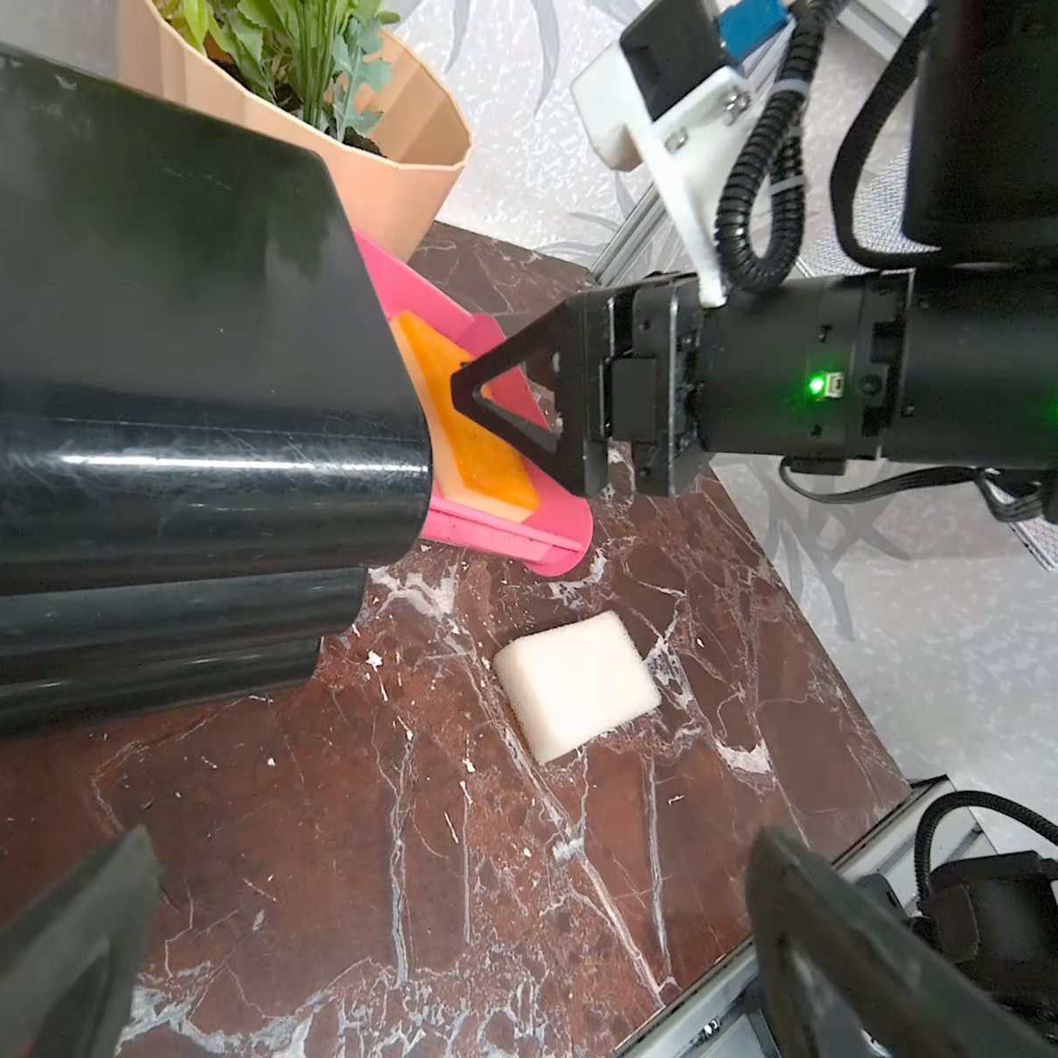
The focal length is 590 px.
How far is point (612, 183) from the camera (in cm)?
80.6
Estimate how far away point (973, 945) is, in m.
0.319
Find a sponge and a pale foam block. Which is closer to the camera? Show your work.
Sponge: pixel (480, 475), depth ≈ 30.3 cm
Pale foam block: pixel (575, 677), depth ≈ 39.2 cm
Depths: 30.3 < 39.2
Closer to the camera: sponge
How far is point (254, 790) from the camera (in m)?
0.287
